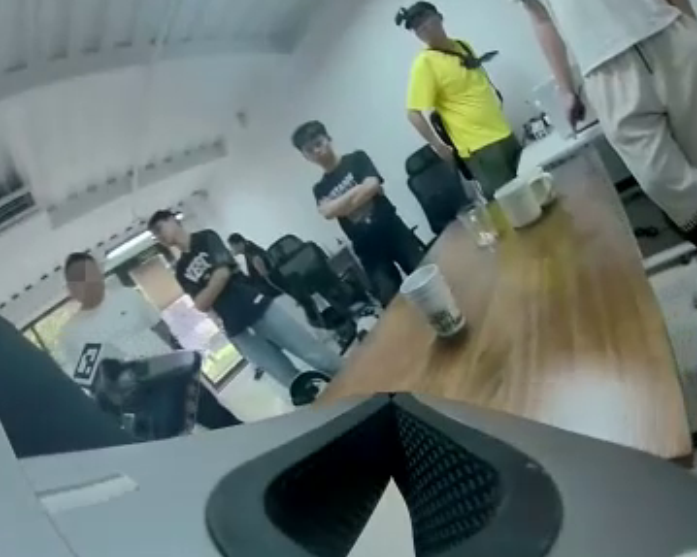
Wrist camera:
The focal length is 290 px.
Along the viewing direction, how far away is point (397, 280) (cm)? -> The estimated depth of point (397, 280) from the camera is 161.7 centimeters.
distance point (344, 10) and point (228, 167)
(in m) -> The segment joining point (344, 10) and point (228, 167) has a length of 2.805 meters.
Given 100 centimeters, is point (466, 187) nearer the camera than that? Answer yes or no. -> No.
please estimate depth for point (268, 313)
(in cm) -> Point (268, 313) has a depth from the camera of 169.8 centimeters.
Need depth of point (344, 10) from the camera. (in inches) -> Point (344, 10) is at a depth of 74.7 inches.
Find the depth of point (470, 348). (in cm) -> The depth of point (470, 348) is 40.3 centimeters.
